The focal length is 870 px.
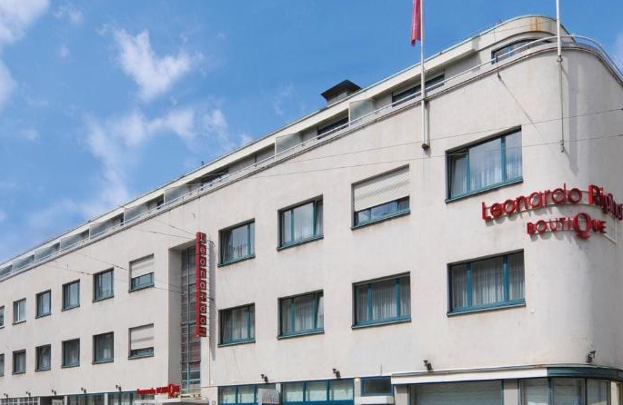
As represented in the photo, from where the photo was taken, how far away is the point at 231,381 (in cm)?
3212

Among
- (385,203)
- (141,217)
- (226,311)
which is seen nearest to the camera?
(385,203)

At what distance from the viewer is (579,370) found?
20670mm

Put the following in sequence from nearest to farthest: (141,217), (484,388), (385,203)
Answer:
(484,388)
(385,203)
(141,217)

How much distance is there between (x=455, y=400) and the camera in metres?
23.2

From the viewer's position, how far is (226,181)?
33.8 m

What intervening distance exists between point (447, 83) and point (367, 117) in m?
3.47

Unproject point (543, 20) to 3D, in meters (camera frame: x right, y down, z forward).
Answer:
(7.48, -5.88, 28.11)

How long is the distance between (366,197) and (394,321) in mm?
4148

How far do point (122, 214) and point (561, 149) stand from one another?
30.0 metres

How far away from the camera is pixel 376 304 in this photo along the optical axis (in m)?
26.5

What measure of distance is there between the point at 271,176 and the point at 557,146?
1219 cm

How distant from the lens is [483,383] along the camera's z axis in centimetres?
2245

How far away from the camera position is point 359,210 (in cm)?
2743

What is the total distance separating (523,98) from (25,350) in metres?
37.0

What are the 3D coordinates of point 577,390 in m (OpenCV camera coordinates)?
(6.41, 4.53, 20.80)

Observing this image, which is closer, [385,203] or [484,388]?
[484,388]

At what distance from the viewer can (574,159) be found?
863 inches

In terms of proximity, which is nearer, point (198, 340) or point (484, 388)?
point (484, 388)

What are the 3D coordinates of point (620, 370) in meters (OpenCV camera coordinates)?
(7.84, 4.25, 21.82)

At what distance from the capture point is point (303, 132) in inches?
1411

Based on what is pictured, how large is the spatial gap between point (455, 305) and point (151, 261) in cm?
1815

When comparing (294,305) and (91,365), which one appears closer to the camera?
(294,305)
